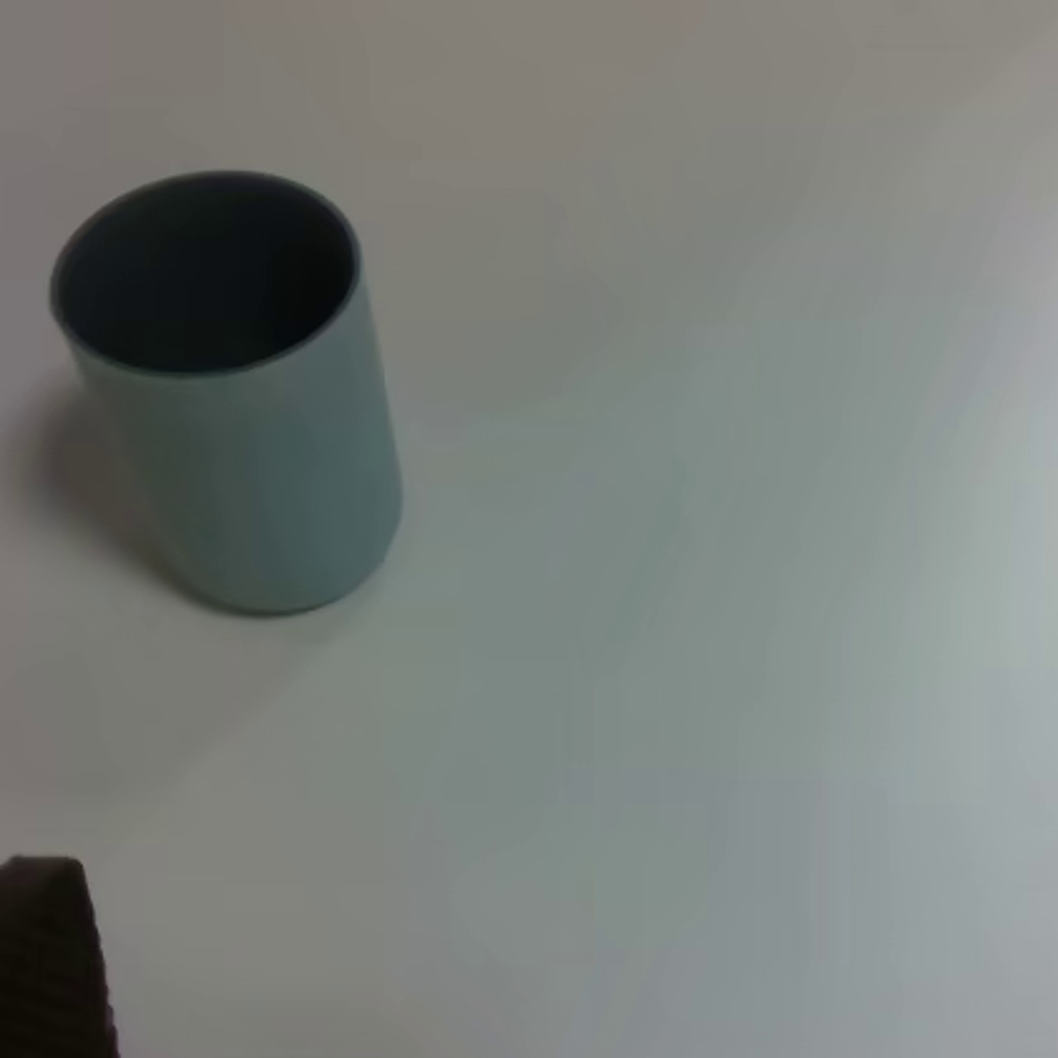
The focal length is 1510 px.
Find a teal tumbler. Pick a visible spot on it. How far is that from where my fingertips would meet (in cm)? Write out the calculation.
Where the fingertips would meet: at (759, 1001), depth ≈ 12.0 cm
Teal tumbler: at (242, 390), depth ≈ 31.3 cm
Forward = object depth - fingertip depth = 31.3 - 12.0 = 19.3 cm
Right of the fingertips ≈ -9.9 cm
Down from the fingertips ≈ -7.6 cm
Distance = √(forward² + right² + down²) = √(19.3² + (-9.9)² + (-7.6)²) = 23.0 cm
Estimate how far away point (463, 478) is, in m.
0.43
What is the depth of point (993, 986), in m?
0.34
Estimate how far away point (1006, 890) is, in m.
0.35
